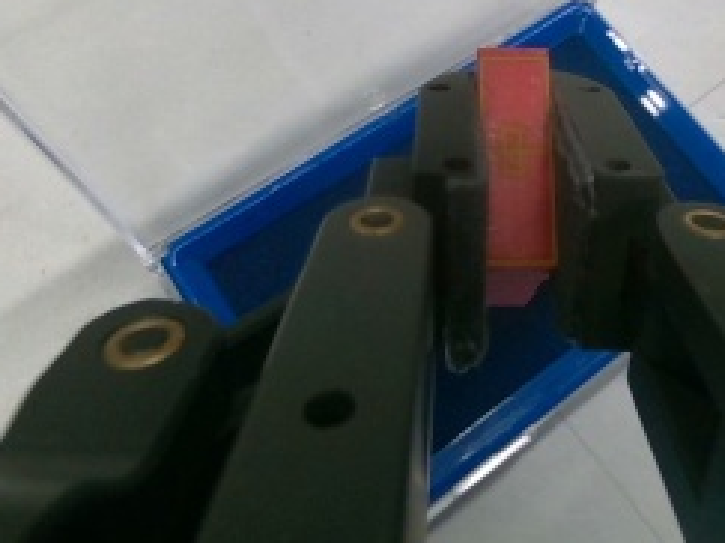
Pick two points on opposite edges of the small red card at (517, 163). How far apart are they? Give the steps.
Actual size ≈ 4.4 cm
Opposite edges: (513, 48), (522, 301)
Size in pixels = √((522 - 513)² + (301 - 48)²) = 253 px
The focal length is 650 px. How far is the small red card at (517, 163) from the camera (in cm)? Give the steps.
Depth = focal length × actual size / size in pixels = 650 × 4.4 / 253 = 11.3 cm
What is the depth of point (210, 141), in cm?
17.9
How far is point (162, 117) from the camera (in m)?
0.181
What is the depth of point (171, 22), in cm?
19.2
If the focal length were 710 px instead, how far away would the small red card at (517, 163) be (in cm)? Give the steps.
Depth = focal length × actual size / size in pixels = 710 × 4.4 / 253 = 12.3 cm
